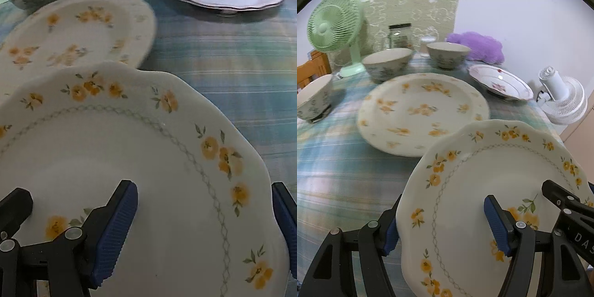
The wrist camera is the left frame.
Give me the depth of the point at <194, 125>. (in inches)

Approx. 4.6 inches.

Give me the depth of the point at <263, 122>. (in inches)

Approx. 7.2 inches.

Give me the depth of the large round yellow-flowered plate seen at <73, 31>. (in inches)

Approx. 10.3 inches.

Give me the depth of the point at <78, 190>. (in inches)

Approx. 5.5 inches.

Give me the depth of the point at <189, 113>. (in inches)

Approx. 4.7 inches.

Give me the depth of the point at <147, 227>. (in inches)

Approx. 4.8 inches.

